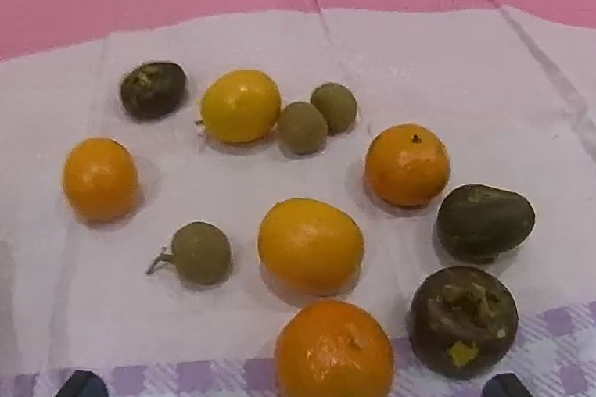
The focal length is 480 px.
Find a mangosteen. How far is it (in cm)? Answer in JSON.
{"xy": [461, 330], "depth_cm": 16.2}
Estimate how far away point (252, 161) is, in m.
0.237
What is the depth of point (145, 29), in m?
0.315
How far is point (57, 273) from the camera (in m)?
0.201
